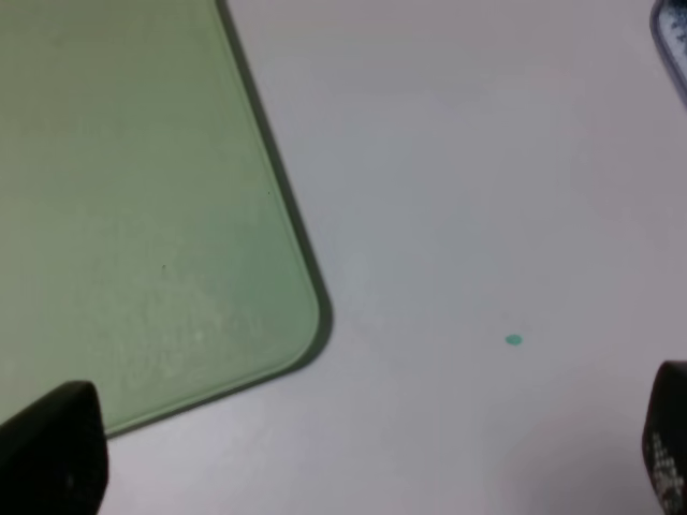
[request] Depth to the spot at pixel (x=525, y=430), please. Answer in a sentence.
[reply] The image puts the spot at pixel (x=525, y=430) at a depth of 0.355 m.
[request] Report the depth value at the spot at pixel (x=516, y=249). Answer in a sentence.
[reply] Relative to the camera, the spot at pixel (x=516, y=249) sits at a depth of 0.373 m.
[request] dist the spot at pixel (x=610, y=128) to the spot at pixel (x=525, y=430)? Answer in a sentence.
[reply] The distance of the spot at pixel (x=610, y=128) from the spot at pixel (x=525, y=430) is about 0.179 m.
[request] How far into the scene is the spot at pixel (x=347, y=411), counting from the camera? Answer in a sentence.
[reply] The distance between the lens and the spot at pixel (x=347, y=411) is 0.367 m.
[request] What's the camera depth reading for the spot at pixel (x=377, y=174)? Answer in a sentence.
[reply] The camera sees the spot at pixel (x=377, y=174) at a depth of 0.394 m.
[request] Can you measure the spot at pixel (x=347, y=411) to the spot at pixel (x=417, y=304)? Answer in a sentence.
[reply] The segment joining the spot at pixel (x=347, y=411) and the spot at pixel (x=417, y=304) has a length of 0.073 m.
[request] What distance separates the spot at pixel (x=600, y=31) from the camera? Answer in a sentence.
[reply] From where the picture was taken, the spot at pixel (x=600, y=31) is about 0.389 m away.
